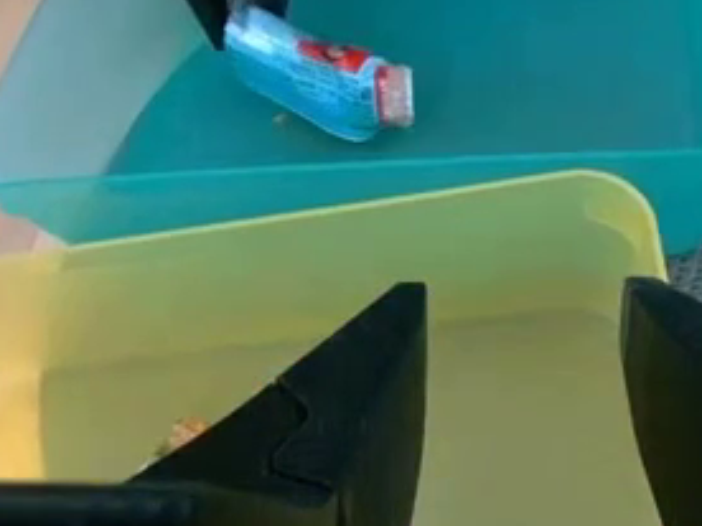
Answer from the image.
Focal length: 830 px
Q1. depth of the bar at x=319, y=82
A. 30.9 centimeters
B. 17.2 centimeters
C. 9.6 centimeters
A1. A. 30.9 centimeters

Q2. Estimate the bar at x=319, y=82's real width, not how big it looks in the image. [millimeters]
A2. 32 millimeters

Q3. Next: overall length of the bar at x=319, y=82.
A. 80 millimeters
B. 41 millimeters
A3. A. 80 millimeters

